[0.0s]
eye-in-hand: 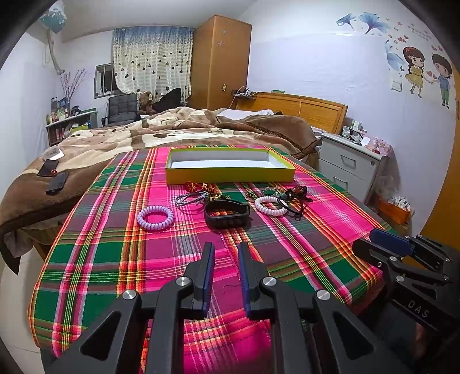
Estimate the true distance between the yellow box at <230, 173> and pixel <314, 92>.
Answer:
60.9 inches.
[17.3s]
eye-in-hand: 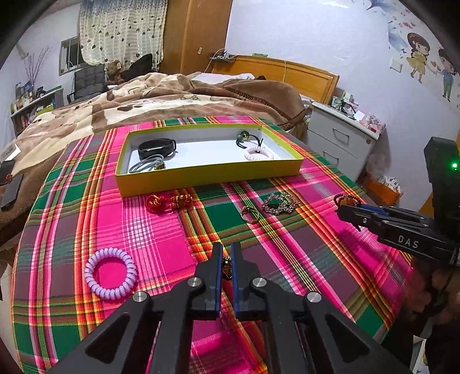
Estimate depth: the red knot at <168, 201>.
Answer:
7.9 inches.
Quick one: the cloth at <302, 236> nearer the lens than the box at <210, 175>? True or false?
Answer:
True.
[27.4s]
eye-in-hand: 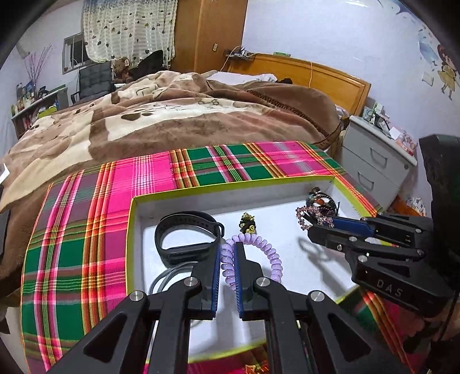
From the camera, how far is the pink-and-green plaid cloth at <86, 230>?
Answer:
6.2 inches.
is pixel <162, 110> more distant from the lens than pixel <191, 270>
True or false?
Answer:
True.
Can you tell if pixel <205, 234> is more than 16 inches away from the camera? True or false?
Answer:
False.
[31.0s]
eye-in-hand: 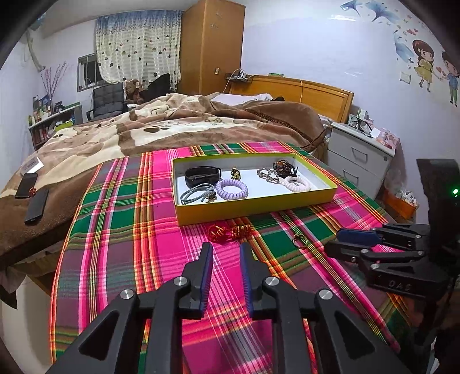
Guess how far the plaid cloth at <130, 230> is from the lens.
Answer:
8.3 inches.
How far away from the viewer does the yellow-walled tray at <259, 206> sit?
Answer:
9.7 inches.
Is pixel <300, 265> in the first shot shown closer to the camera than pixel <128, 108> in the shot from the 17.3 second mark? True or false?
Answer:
True.
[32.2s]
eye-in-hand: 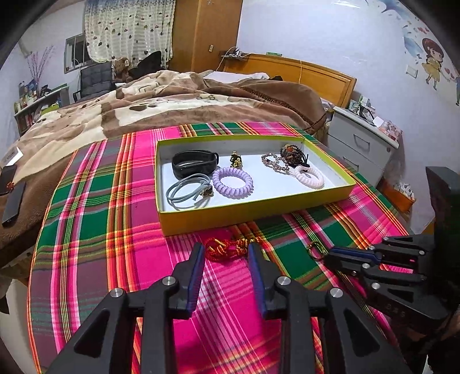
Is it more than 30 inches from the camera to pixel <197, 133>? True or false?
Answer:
False.
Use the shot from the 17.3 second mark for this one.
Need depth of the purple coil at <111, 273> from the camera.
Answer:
5.0 inches.
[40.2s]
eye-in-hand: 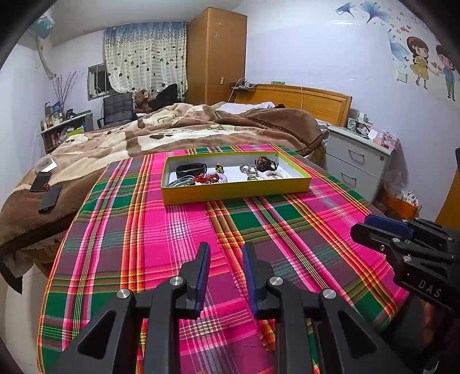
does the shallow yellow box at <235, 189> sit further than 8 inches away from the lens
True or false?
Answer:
True.
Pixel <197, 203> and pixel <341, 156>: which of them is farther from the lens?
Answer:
Pixel <341, 156>.
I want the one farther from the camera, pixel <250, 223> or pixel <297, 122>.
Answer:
Pixel <297, 122>.
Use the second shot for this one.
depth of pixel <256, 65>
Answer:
51.9 inches.
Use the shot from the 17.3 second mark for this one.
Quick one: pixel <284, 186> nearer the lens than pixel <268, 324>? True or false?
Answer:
False.
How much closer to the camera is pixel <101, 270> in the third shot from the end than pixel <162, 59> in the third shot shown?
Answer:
59.0 inches.
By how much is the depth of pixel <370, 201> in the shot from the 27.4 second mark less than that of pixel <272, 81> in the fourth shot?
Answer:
45.7 inches.
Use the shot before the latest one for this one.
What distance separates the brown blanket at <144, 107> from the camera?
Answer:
24.6 inches.
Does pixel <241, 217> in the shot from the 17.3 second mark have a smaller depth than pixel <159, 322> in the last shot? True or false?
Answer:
False.
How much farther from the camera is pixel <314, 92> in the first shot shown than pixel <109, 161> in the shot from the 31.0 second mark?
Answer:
35.1 inches.
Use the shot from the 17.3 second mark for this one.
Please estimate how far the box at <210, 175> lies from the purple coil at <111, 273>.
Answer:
6.5 inches.
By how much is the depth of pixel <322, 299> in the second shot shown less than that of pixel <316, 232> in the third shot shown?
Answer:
3.4 inches.
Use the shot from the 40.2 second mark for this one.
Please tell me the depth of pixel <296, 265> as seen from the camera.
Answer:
7.5 inches.
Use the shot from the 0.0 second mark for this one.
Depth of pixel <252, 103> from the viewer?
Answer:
75.5 inches.
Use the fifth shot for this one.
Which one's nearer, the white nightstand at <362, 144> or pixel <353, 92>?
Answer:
The white nightstand at <362, 144>.
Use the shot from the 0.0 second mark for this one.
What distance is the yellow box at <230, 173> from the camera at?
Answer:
13.7 inches.
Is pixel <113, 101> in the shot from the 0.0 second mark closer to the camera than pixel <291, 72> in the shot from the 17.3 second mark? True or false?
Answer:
False.
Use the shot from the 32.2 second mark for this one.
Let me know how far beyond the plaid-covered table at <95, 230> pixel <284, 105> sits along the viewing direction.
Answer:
26.2 inches.
